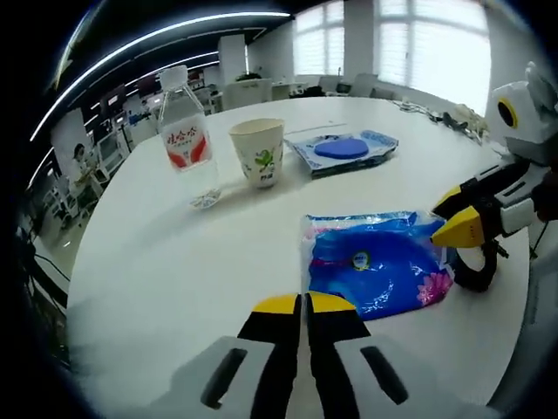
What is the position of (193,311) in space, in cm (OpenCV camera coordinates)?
(-8.8, 8.1, 12.2)

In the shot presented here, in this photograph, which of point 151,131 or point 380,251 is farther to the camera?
point 151,131

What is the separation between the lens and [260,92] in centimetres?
159.2

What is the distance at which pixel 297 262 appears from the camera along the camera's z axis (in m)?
0.16

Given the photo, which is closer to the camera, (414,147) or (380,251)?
(380,251)

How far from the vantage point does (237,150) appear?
20.5cm

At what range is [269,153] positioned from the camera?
0.21m

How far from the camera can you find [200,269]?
153 millimetres

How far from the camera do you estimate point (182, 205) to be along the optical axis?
225 millimetres

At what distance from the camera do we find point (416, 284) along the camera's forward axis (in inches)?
5.00

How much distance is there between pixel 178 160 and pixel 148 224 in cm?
11.6

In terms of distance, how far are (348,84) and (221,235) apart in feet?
9.20

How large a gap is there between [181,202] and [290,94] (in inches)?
103.65

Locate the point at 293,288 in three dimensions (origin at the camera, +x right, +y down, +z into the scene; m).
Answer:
(-0.004, 0.059, 0.141)

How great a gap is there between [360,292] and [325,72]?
12.946ft

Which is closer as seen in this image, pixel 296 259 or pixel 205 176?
pixel 296 259

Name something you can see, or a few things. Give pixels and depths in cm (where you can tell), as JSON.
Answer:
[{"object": "round white table", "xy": [157, 262], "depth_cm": 15.5}, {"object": "black cable coil", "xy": [478, 275]}, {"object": "clear water bottle", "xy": [186, 140]}, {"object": "paper cup", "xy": [259, 153], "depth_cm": 20.4}, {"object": "blue tissue pack", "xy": [375, 262], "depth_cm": 14.3}, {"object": "flat blue wipes pack", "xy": [343, 150], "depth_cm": 30.0}]

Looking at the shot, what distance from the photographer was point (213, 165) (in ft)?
0.66
